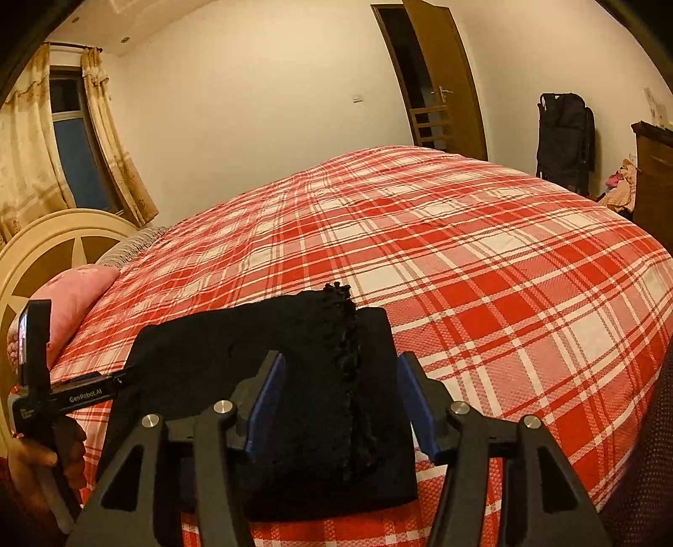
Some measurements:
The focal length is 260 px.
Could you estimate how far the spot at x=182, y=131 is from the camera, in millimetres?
The depth is 1608 millimetres.

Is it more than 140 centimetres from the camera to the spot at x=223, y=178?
yes

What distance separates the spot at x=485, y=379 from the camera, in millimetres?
It's roughly 164 millimetres from the lens.

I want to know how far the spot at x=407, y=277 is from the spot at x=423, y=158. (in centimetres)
72.7 centimetres

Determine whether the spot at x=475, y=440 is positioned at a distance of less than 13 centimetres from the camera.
yes

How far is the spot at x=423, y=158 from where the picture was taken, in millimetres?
Looks like 809 millimetres.

